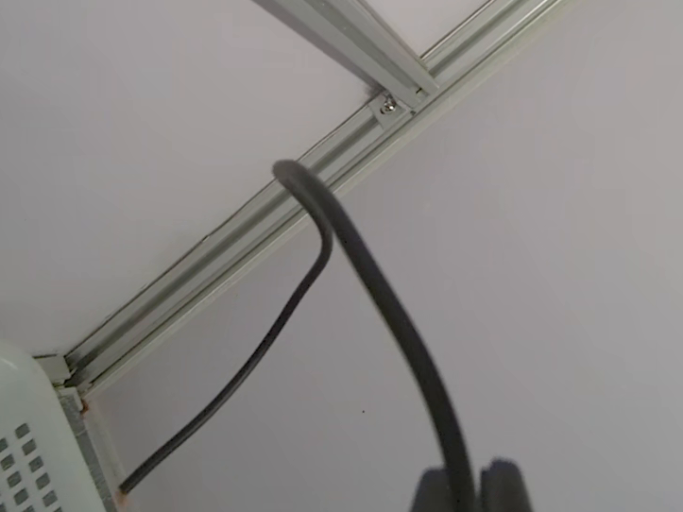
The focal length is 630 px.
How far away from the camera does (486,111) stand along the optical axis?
52.0 centimetres

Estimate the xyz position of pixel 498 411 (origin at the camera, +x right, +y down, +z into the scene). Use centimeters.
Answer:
(12.8, 11.2, 51.7)

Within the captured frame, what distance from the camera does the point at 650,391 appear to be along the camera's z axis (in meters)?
0.469

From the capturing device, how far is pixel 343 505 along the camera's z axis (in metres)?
0.567

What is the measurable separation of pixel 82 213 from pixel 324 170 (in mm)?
186

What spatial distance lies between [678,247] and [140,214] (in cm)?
42.6

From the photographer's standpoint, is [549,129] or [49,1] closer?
[49,1]

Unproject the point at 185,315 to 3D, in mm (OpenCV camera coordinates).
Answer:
(-134, 45, 633)

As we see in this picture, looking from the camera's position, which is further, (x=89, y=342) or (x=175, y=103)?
(x=89, y=342)

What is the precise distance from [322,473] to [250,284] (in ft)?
0.532

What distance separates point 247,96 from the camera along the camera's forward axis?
0.485 meters

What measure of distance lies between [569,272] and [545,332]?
0.048m

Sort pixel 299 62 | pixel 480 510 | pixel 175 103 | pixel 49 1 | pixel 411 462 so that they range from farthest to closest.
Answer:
pixel 411 462 → pixel 299 62 → pixel 175 103 → pixel 49 1 → pixel 480 510

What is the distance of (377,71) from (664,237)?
0.253 meters

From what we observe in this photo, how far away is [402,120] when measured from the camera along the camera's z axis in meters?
0.546

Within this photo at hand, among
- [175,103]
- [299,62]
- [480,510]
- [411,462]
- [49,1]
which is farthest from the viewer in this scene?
[411,462]

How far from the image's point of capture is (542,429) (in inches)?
19.81

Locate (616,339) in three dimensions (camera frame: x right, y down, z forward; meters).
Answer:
(0.214, 0.060, 0.479)

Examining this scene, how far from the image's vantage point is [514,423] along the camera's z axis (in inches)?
20.16

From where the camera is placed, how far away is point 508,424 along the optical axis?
514mm

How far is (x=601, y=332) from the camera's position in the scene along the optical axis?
484 millimetres

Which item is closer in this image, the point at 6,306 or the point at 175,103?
the point at 175,103

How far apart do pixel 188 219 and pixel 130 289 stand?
93 mm
